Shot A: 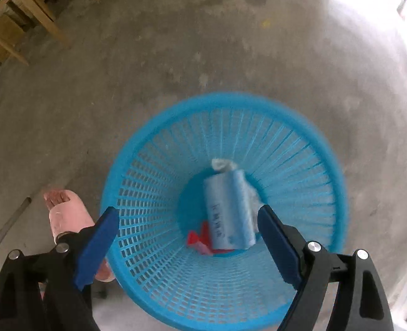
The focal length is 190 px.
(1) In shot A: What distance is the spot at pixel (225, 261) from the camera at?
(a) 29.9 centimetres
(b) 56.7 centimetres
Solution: (a) 29.9 centimetres
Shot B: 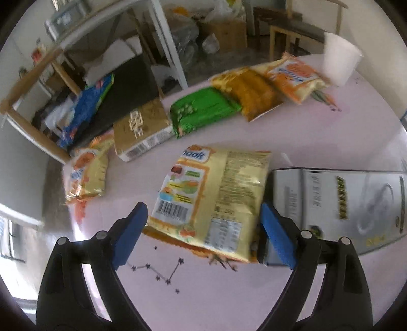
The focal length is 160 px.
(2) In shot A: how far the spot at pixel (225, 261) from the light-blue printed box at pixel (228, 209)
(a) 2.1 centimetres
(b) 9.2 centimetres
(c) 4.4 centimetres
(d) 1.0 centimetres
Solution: (b) 9.2 centimetres
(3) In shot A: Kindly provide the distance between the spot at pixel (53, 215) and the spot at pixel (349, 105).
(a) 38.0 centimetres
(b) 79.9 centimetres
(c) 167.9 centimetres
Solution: (b) 79.9 centimetres
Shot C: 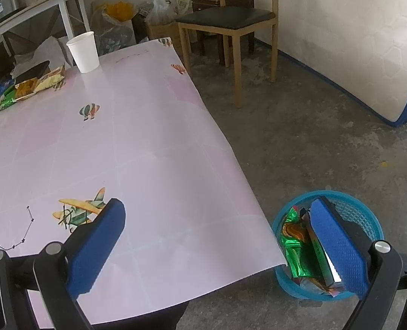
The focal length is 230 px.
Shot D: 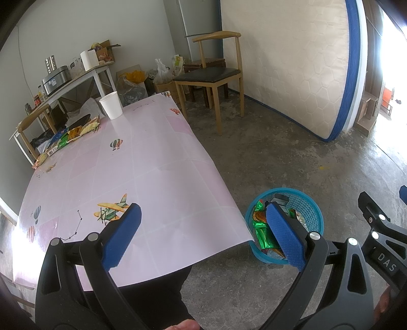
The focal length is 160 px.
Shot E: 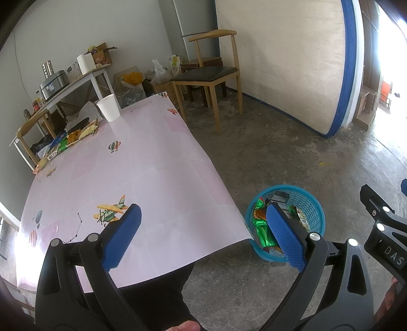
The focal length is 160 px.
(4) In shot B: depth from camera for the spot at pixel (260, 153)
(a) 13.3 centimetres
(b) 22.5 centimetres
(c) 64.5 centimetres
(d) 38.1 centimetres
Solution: (a) 13.3 centimetres
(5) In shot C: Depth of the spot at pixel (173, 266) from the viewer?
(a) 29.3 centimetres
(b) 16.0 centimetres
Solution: (b) 16.0 centimetres
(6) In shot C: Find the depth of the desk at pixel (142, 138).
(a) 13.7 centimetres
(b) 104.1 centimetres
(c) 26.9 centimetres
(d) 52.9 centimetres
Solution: (c) 26.9 centimetres
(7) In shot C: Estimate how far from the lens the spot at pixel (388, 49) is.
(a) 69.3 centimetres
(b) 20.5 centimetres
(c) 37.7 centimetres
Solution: (a) 69.3 centimetres
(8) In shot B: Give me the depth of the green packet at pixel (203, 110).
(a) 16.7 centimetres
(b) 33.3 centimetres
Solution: (a) 16.7 centimetres
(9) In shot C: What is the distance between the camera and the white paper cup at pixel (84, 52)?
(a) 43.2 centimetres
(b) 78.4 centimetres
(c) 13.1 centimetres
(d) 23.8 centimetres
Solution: (a) 43.2 centimetres
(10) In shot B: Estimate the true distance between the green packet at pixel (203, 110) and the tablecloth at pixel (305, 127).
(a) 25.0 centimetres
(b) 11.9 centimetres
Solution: (b) 11.9 centimetres
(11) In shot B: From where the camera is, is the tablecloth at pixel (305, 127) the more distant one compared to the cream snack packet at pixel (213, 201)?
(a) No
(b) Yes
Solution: (b) Yes
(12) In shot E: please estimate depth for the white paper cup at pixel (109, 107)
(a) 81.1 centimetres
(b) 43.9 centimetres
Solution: (b) 43.9 centimetres
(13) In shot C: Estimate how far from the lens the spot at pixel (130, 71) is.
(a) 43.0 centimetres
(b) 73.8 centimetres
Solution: (a) 43.0 centimetres
